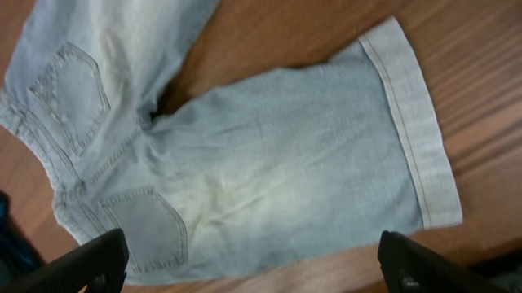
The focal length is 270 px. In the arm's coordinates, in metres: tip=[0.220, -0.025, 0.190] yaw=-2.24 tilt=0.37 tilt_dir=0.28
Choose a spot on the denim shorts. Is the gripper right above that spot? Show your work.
Denim shorts: pixel (259, 181)
Going straight down, the gripper lands at: (316, 140)
Gap right in the picture ~ -0.064 m
Gap up in the picture ~ -0.054 m
Picture right, in the arm's axes = (cos(yaw), sin(yaw)) = (cos(-2.24), sin(-2.24)) = (-0.620, -0.784)
Picture up, in the arm's axes = (-sin(yaw), cos(yaw)) = (0.784, -0.620)
Move = gap right * picture right + gap up * picture up = -0.064 * (-0.620, -0.784) + (-0.054) * (0.784, -0.620) = (-0.003, 0.084) m
Goal = tip + move = (0.220, -0.025) + (-0.003, 0.084) = (0.217, 0.059) m
Distance to move = sqrt((-0.003)**2 + 0.084**2) = 0.084 m
Lined up (within 0.02 m)? 0.084 >= 0.02, so no
